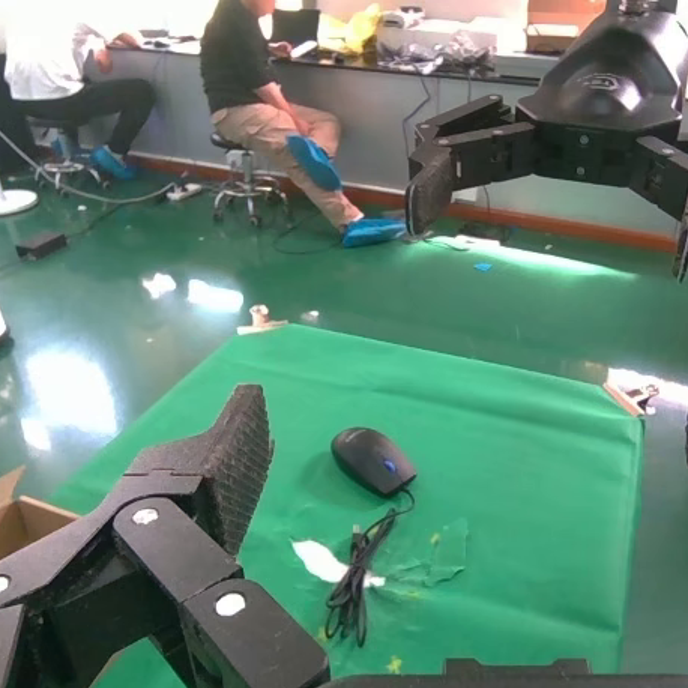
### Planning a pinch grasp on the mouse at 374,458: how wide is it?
Something like 6.4 cm.

